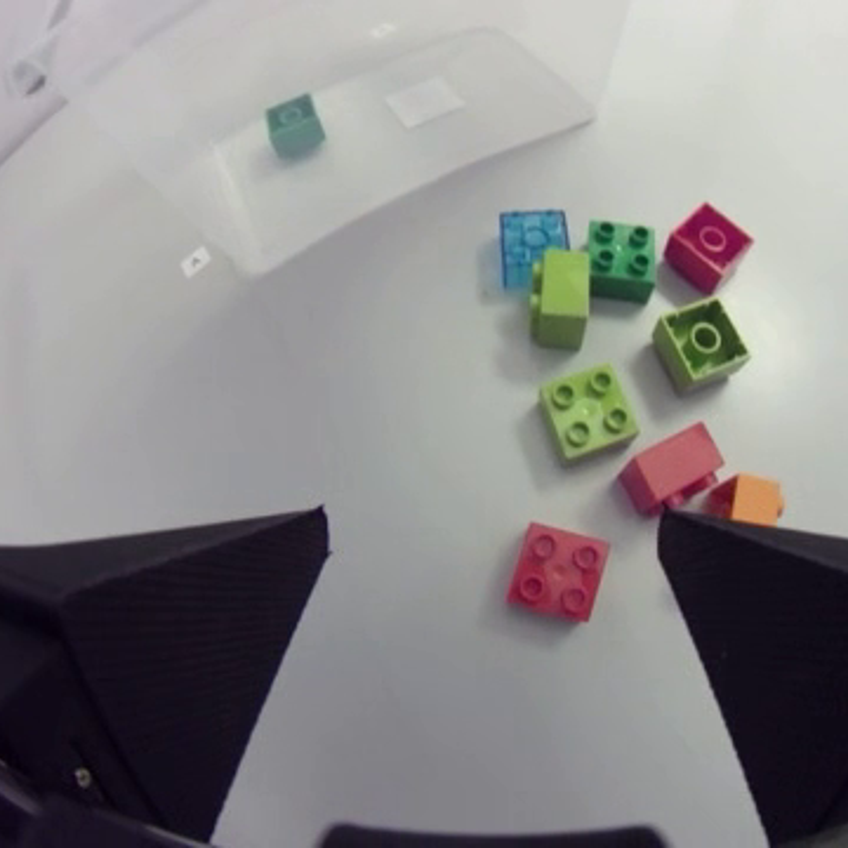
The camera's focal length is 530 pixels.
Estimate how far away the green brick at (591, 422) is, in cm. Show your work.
Real span ≈ 3.3 cm
Edges: (575, 373), (601, 451)
Span in the image = √((601 − 575)² + (451 − 373)²) = 82 px
Distance from the camera = focal length × real span ÷ span in the image = 530 × 3.3 ÷ 82 = 21.3 cm
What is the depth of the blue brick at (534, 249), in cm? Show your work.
Real span ≈ 3.0 cm
Edges: (503, 251), (569, 247)
Span in the image = √((569 − 503)² + (251 − 247)²) = 66 px
Distance from the camera = focal length × real span ÷ span in the image = 530 × 3.0 ÷ 66 = 24.1 cm
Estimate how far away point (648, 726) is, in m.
0.178
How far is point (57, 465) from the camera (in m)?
0.230
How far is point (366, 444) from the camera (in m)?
0.228
